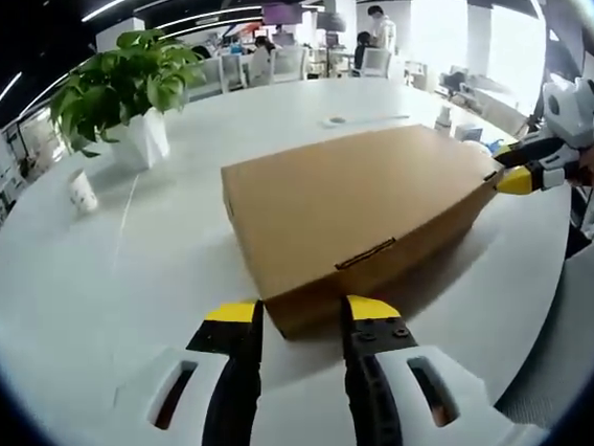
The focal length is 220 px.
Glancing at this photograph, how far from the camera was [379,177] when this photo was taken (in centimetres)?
16.9

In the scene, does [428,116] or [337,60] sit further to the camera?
[337,60]

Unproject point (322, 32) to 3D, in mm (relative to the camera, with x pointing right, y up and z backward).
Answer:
(454, 3256, -2773)

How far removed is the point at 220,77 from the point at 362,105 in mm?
1973

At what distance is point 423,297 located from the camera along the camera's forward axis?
0.195m

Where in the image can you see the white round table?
(111, 274)

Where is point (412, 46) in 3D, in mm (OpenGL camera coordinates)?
(2724, 3994, -3376)

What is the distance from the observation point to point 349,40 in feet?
13.565

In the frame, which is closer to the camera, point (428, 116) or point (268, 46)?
point (428, 116)

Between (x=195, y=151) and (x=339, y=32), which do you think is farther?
(x=339, y=32)

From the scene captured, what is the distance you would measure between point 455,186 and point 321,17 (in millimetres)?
3968

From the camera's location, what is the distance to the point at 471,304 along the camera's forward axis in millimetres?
177

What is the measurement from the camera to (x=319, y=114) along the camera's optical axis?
54.7 centimetres

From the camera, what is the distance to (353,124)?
49.4 cm

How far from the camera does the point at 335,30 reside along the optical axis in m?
2.631

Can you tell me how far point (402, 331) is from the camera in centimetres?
7.3

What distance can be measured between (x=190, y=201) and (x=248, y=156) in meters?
0.147

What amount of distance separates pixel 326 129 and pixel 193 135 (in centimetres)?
34.6
